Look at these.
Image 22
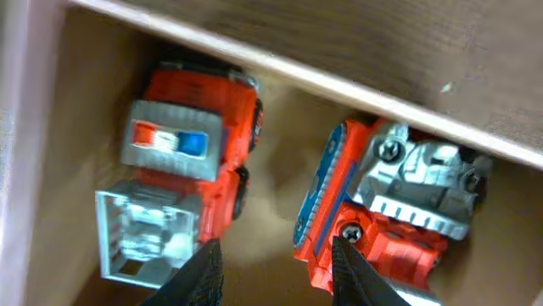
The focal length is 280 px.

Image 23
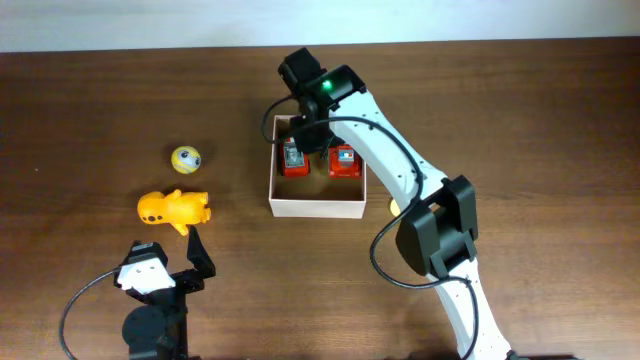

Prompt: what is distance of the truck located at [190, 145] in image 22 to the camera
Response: 11.0 centimeters

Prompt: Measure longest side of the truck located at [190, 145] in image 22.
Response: 10.4 centimeters

